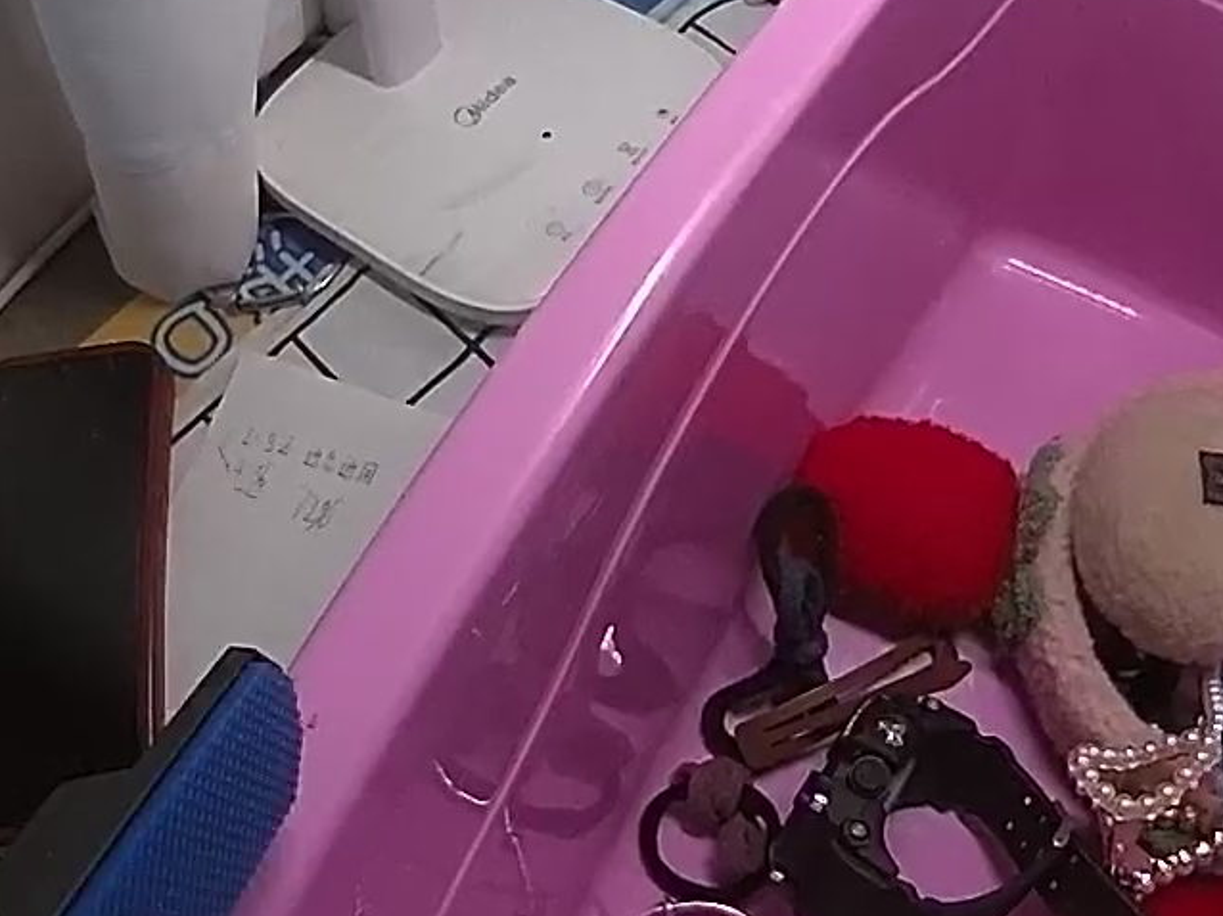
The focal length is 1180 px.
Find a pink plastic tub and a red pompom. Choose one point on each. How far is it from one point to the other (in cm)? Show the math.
Pink plastic tub: pixel (1162, 75), depth ≈ 32.8 cm
Red pompom: pixel (928, 508), depth ≈ 30.8 cm
Gap across the image ≈ 14.3 cm
Depth gap = 32.8 - 30.8 = 2.0 cm
Distance = √(gap across the image² + depth gap²) = √(14.3² + 2.0²) = 14.4 cm
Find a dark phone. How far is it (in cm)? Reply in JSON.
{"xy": [54, 587], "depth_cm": 30.0}
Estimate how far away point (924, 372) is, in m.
0.372
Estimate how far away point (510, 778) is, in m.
0.182
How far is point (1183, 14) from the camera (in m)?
0.309
